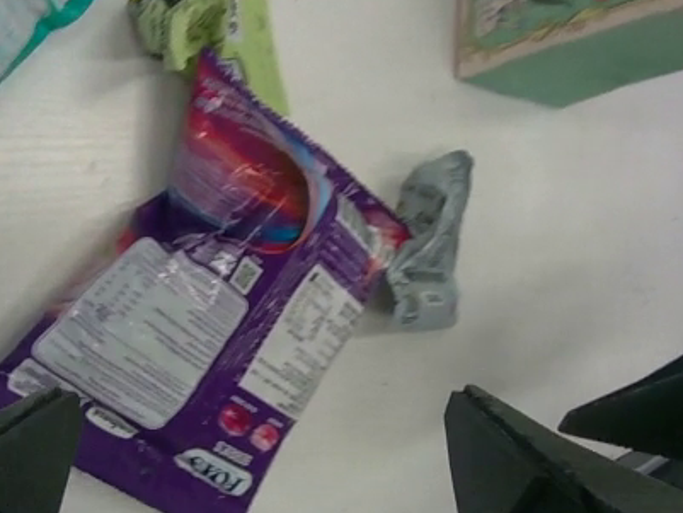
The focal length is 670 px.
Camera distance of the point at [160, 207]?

~26.2cm

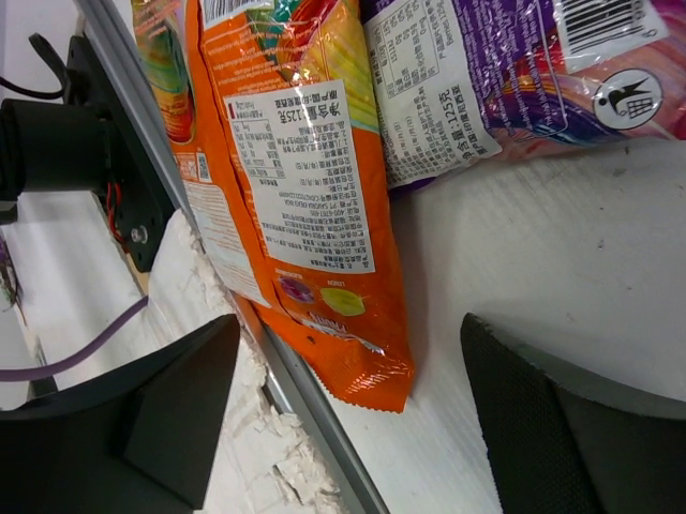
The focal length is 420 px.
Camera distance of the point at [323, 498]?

~21.4cm

